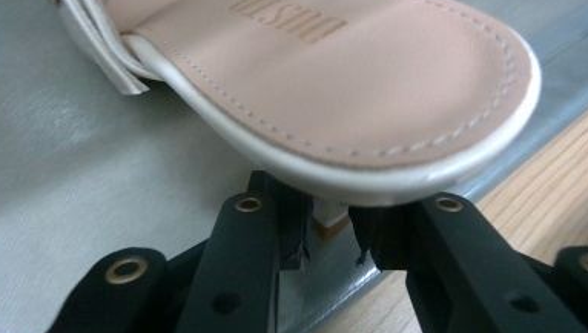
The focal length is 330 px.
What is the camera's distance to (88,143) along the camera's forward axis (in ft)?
0.406

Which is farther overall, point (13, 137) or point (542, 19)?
point (542, 19)

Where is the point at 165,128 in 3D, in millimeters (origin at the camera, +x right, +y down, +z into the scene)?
(-49, -15, 128)

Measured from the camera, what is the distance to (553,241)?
11.7 cm

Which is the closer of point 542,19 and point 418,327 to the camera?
point 418,327

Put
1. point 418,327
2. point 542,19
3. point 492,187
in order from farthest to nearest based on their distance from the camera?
point 542,19, point 492,187, point 418,327

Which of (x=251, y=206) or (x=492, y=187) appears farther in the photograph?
(x=492, y=187)

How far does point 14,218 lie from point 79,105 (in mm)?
46

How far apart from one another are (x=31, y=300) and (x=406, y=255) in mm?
109

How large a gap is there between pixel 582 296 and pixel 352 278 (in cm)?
6.3

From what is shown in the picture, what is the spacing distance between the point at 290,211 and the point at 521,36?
0.153 m

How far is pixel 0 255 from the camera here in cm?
10.7

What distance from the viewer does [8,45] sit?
5.52 inches

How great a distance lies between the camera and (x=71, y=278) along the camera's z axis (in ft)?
0.342

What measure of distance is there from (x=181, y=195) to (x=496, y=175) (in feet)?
0.383

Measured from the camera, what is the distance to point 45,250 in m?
0.108

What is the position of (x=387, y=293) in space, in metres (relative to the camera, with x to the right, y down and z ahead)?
(0.031, 0.042, 0.108)

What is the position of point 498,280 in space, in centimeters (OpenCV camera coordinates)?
(3.3, 1.8, 5.2)

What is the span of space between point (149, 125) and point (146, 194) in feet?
0.092

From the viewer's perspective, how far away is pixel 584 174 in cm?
12.9

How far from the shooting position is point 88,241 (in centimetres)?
10.9

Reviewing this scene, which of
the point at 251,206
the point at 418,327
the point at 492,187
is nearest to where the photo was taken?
the point at 251,206

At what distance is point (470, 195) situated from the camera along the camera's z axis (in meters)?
0.120
